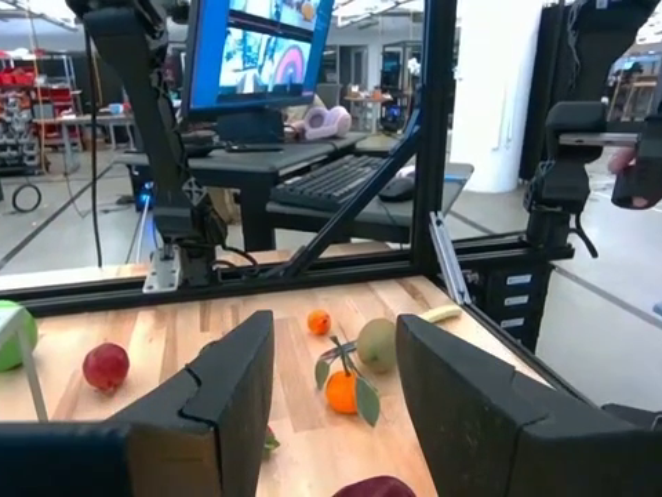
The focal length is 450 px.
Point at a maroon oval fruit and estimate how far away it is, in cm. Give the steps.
Position in the image: (105, 363)
Edge pixels: (90, 351), (121, 382)
Apparent size = √((121 − 90)² + (382 − 351)²) = 44 px
Real size ≈ 4.7 cm
Depth = focal length × real size ÷ apparent size = 450 × 4.7 ÷ 44 = 48.1 cm
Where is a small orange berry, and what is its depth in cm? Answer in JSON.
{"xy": [320, 318], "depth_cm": 57.4}
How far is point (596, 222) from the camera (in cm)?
356.2
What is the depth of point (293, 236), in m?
0.98
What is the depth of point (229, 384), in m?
0.07
